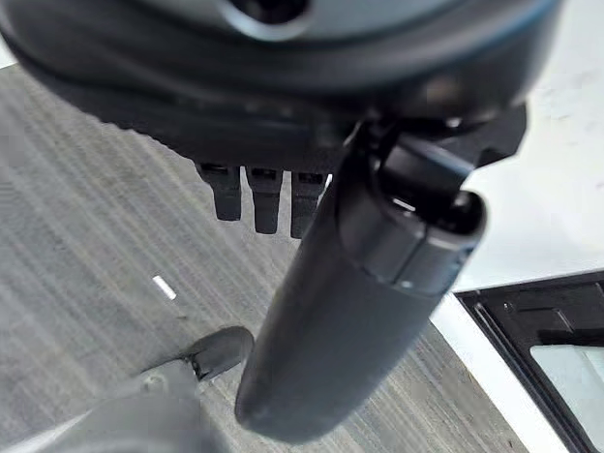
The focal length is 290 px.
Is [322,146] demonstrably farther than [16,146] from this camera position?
No

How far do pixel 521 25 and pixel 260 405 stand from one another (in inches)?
4.00

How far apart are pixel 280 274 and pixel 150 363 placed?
27.2 cm

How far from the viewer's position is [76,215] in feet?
1.665

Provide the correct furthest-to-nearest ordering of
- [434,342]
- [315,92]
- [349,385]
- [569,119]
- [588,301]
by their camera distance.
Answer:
[434,342]
[588,301]
[569,119]
[349,385]
[315,92]

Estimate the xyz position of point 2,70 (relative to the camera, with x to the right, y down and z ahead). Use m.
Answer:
(-0.509, -0.265, 0.521)

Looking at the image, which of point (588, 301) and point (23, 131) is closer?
point (588, 301)

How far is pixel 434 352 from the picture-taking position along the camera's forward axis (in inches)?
28.03

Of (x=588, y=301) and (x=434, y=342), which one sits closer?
(x=588, y=301)

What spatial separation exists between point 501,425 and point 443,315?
33.9 centimetres

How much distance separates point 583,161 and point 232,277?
0.560m

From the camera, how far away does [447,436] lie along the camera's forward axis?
661mm

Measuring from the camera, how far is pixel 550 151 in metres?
0.355

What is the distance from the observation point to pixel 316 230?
0.067 m

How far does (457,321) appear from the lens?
71.3 cm

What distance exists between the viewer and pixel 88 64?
4.9cm

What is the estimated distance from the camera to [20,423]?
0.430m

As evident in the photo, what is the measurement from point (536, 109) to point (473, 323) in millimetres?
511

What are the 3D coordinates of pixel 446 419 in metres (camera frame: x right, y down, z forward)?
(0.349, 0.466, 0.672)

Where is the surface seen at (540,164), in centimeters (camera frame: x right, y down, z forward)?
(31.1, -8.1, 37.2)

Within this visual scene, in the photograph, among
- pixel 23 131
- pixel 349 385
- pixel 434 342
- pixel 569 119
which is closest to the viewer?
pixel 349 385

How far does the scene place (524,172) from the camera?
1.287ft

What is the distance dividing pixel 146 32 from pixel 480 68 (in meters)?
0.048
